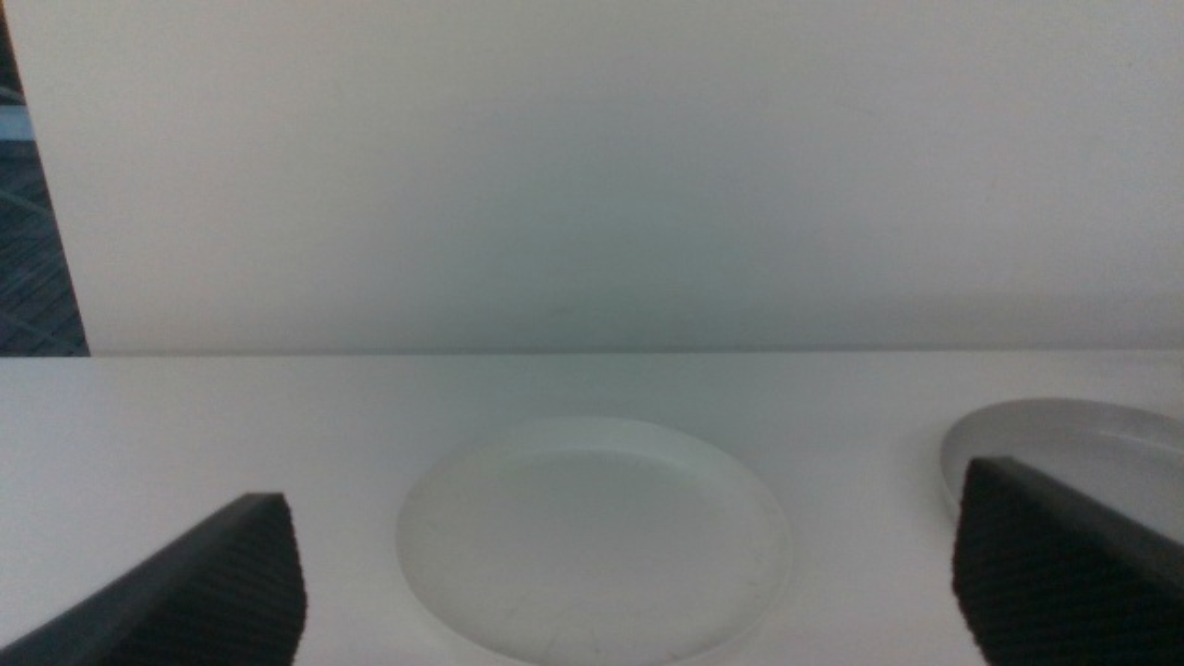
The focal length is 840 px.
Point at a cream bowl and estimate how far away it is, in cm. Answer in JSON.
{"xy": [592, 539], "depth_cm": 40.8}
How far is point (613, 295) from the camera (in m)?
0.64
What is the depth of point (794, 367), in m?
0.59
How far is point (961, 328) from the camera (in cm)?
68.3
